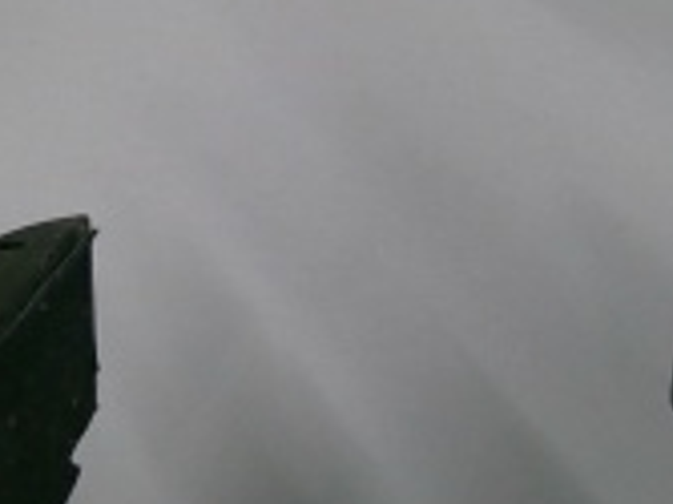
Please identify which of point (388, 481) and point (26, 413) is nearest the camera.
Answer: Point (26, 413)
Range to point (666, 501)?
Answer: About 126 millimeters
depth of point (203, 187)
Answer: About 153 millimeters
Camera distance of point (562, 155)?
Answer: About 155 millimeters
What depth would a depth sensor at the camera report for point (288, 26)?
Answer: About 171 millimeters
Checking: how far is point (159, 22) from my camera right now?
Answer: About 172 millimeters
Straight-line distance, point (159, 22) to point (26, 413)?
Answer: About 113 millimeters
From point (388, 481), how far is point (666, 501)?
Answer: About 39 millimeters
